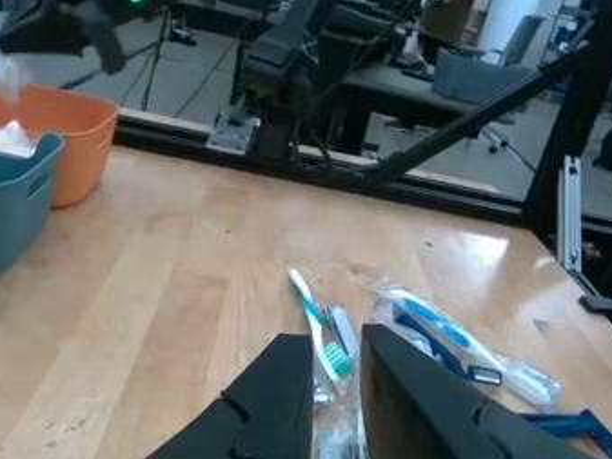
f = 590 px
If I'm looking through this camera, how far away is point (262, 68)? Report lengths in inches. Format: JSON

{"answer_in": 27.3}

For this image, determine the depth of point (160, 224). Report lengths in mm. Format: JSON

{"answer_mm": 563}

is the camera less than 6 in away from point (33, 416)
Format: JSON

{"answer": false}

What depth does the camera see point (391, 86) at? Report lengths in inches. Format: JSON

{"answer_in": 47.2}

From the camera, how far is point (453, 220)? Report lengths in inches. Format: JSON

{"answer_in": 29.6}

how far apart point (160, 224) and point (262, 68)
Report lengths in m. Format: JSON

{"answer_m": 0.243}

